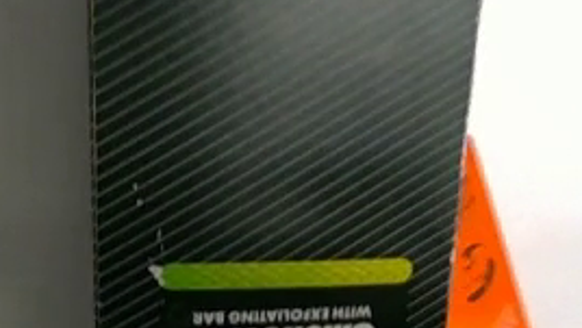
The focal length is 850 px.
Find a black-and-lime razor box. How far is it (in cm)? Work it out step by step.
Position in the image: (272, 274)
Edges: (94, 217), (454, 217)
Apparent span = 454 - 94 = 360 px
Actual span ≈ 5.4 cm
Distance from the camera = focal length * actual span / apparent span = 850 * 5.4 / 360 = 12.8 cm
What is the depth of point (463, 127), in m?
0.129
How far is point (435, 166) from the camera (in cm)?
12.9
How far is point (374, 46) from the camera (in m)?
0.121
